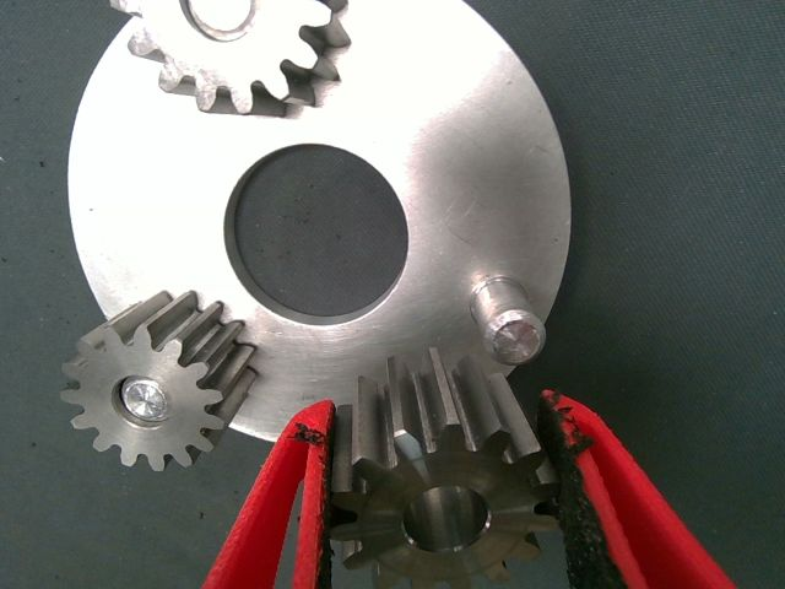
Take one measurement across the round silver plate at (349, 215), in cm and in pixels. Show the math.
Actual span ~ 13.3 cm
Edges: (78, 245), (568, 191)
Apparent span = sqrt((568 - 78)**2 + (245 - 191)**2) = 493 px
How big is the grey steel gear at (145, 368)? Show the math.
Actual span ~ 3.8 cm
Edges: (89, 332), (228, 421)
Apparent span = sqrt((228 - 89)**2 + (421 - 332)**2) = 165 px
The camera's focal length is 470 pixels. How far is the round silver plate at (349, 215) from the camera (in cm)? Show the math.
Distance from the camera = focal length * actual span / apparent span = 470 * 13.3 / 493 = 12.7 cm
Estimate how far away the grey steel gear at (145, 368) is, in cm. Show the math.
Distance from the camera = focal length * actual span / apparent span = 470 * 3.8 / 165 = 10.8 cm
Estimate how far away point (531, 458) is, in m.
0.08
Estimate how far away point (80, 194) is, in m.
0.12
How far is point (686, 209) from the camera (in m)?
0.13
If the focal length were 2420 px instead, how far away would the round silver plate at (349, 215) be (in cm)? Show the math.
Distance from the camera = focal length * actual span / apparent span = 2420 * 13.3 / 493 = 65.3 cm
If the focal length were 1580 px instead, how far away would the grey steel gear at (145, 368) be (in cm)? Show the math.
Distance from the camera = focal length * actual span / apparent span = 1580 * 3.8 / 165 = 36.4 cm
